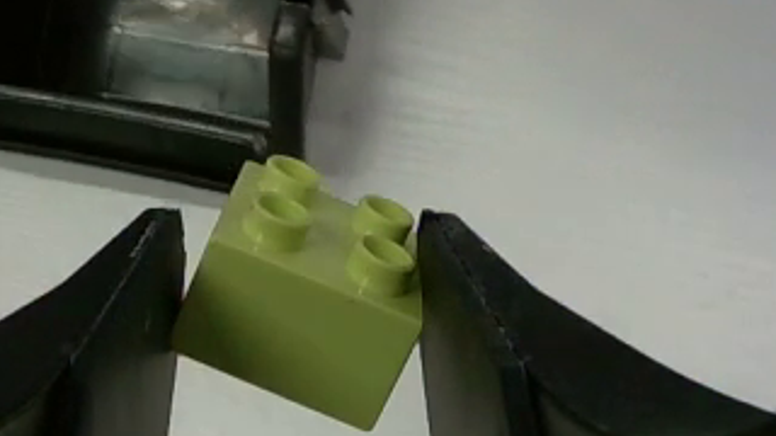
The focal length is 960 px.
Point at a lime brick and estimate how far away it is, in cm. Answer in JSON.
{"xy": [301, 306], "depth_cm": 12.9}
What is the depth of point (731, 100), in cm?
29.8
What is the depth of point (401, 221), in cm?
14.4
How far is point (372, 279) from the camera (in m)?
0.130
